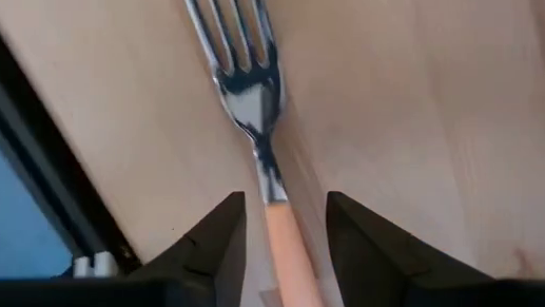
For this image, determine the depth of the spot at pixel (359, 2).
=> 10.9 centimetres
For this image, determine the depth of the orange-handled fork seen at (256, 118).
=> 12.0 centimetres
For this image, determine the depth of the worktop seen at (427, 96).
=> 11.7 centimetres
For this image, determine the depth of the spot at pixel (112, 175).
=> 14.7 centimetres
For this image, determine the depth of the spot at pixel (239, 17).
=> 11.2 centimetres
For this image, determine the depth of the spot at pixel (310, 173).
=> 13.1 centimetres
